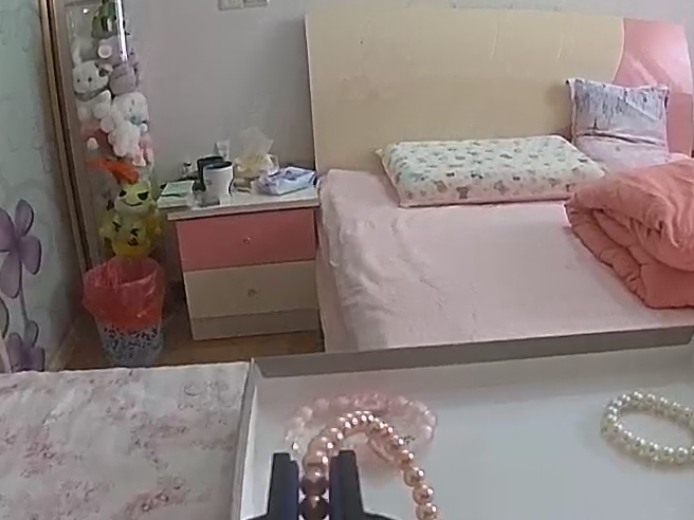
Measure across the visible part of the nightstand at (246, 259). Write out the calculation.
True size ≈ 46.7 cm
Edges: (240, 191), (253, 334)
Apparent size = √((253 - 240)² + (334 - 191)²) = 144 px
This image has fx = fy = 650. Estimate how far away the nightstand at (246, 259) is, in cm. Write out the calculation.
Depth = focal length × true size / apparent size = 650 × 46.7 / 144 = 210.8 cm
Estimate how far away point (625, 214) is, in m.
1.318
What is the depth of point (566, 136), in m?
2.188
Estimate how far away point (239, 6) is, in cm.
205.1
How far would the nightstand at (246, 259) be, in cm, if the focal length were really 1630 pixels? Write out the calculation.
Depth = focal length × true size / apparent size = 1630 × 46.7 / 144 = 528.6 cm
